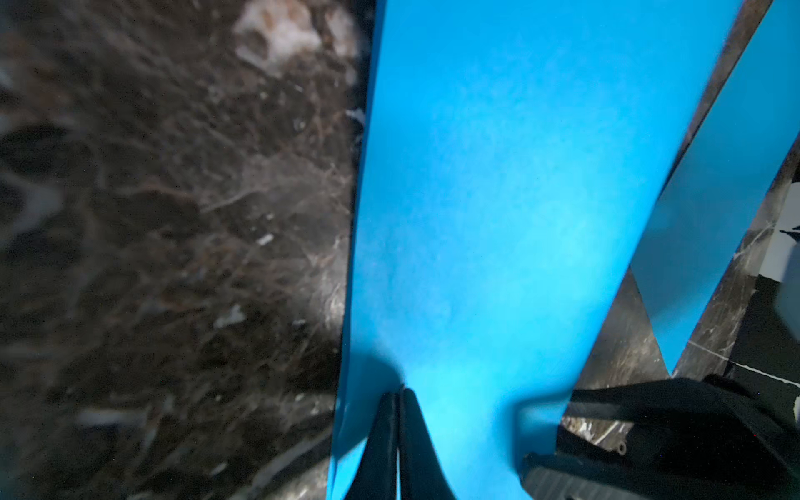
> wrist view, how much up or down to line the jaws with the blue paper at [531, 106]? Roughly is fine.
Move 0.08 metres up.
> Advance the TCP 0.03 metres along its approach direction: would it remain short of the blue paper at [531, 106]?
no
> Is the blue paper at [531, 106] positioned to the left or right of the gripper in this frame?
The blue paper at [531, 106]? right.
